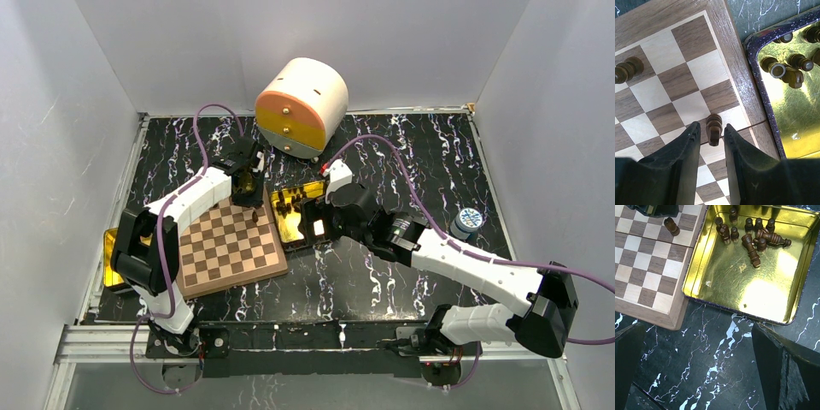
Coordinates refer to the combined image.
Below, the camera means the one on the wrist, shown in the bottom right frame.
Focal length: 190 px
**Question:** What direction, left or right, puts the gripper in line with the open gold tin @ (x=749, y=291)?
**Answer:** Right

